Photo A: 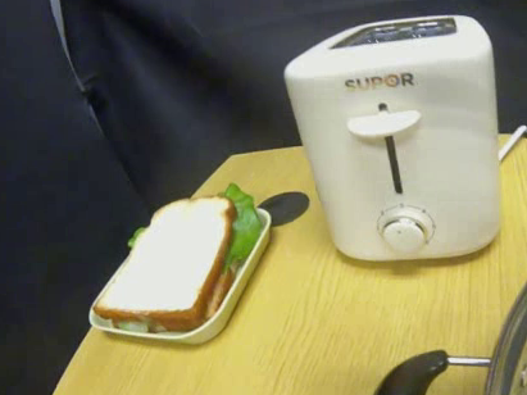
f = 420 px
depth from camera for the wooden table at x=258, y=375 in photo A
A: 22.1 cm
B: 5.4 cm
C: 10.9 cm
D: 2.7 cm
A: 22.1 cm

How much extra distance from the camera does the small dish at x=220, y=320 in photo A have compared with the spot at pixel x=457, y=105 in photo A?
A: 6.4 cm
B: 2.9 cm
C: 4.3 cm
A: 6.4 cm

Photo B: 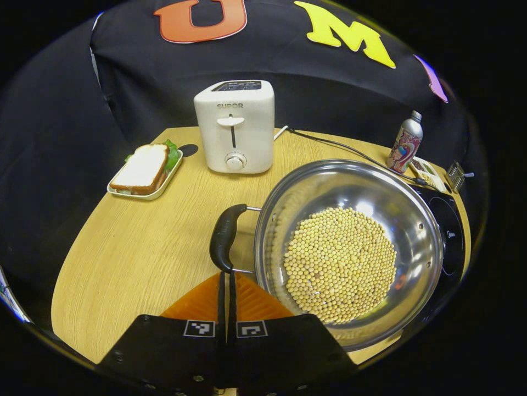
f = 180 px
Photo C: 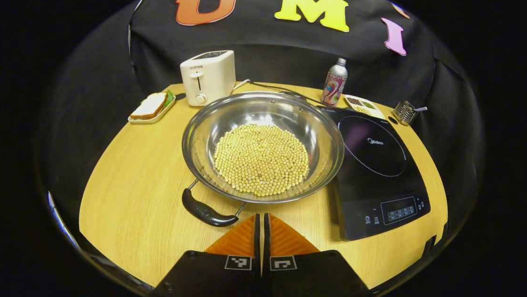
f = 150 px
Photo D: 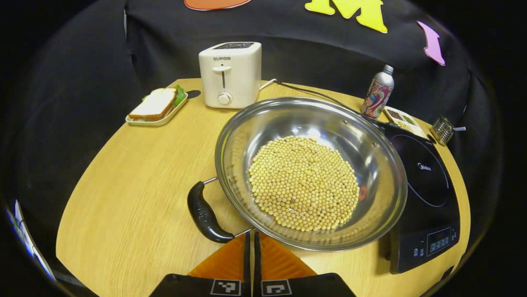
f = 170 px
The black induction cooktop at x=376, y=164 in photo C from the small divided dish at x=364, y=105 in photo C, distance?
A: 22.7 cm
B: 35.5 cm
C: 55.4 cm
B: 35.5 cm

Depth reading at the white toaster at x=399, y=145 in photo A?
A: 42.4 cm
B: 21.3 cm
B: 21.3 cm

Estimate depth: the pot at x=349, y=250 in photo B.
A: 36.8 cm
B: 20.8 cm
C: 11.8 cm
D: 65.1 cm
B: 20.8 cm

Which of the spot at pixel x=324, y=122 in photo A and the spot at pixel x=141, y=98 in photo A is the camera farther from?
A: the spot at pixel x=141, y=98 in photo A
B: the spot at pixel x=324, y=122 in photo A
A: the spot at pixel x=141, y=98 in photo A

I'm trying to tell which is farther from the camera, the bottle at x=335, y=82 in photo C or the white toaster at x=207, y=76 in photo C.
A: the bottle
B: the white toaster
A: the bottle

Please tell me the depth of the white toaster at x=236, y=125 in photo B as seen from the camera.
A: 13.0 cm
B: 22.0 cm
B: 22.0 cm

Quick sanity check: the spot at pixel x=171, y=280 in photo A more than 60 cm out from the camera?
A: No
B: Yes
A: No

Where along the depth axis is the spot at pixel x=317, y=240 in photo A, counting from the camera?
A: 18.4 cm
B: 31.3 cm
B: 31.3 cm

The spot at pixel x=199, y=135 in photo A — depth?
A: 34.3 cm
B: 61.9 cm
B: 61.9 cm

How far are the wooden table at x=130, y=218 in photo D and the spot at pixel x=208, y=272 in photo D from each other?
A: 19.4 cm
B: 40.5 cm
A: 19.4 cm

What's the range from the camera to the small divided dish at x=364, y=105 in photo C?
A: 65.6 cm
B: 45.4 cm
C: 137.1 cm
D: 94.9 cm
B: 45.4 cm

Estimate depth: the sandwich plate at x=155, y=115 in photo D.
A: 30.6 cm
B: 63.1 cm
A: 30.6 cm

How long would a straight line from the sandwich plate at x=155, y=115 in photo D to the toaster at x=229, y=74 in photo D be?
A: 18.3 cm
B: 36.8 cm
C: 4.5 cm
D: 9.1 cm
A: 18.3 cm

